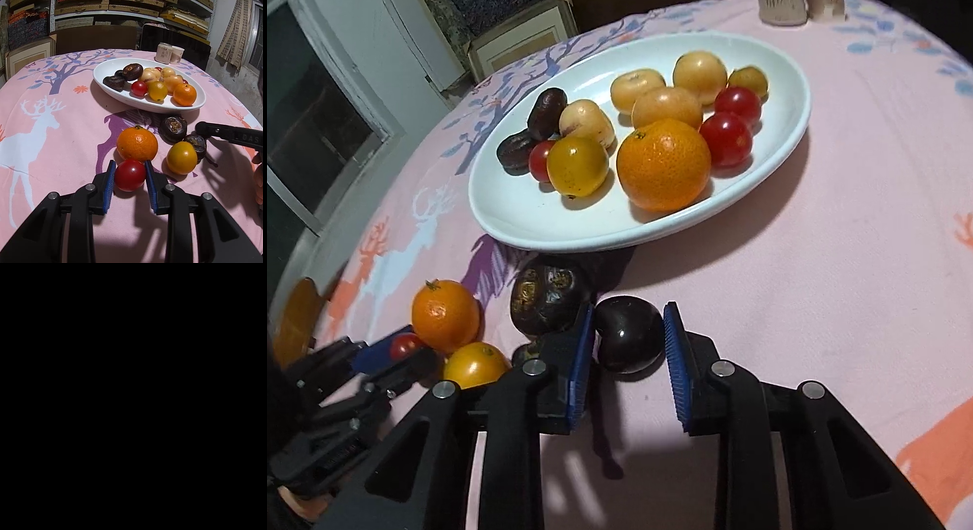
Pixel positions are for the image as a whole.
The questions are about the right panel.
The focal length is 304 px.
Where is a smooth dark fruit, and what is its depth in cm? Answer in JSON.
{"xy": [629, 333], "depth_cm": 11.3}
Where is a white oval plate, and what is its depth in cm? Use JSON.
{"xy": [539, 219], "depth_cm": 19.0}
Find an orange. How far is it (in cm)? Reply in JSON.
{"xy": [664, 164], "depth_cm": 12.9}
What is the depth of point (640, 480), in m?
0.09
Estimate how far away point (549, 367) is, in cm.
7.8
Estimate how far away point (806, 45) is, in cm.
24.0
